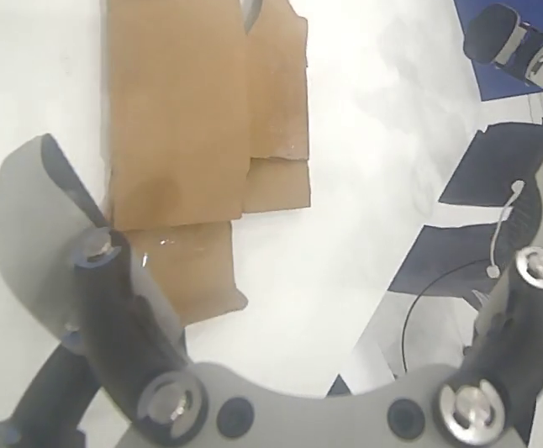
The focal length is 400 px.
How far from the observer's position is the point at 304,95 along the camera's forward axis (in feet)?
0.983

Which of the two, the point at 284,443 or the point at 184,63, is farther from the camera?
the point at 184,63

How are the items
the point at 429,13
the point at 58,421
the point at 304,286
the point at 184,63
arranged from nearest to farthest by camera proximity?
1. the point at 58,421
2. the point at 184,63
3. the point at 304,286
4. the point at 429,13

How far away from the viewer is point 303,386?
0.325m

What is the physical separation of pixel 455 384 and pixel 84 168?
0.198 metres

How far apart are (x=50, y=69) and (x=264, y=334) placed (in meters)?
0.206

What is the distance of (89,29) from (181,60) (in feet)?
0.156

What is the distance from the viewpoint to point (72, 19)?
0.198 m

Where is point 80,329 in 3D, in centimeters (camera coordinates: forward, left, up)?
(7.5, 3.2, -1.7)

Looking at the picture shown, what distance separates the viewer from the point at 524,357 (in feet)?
0.211

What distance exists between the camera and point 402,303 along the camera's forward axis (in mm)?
1650

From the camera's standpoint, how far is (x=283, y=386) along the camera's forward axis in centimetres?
31.0

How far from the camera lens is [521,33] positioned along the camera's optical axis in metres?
0.325

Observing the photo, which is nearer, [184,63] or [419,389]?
[419,389]

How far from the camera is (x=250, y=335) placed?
28.7cm

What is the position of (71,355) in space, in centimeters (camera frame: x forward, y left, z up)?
(8.8, 3.9, -2.5)

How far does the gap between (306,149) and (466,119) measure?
1.189ft

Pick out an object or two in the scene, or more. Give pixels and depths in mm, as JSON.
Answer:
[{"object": "carton", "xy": [180, 101], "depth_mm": 222}]
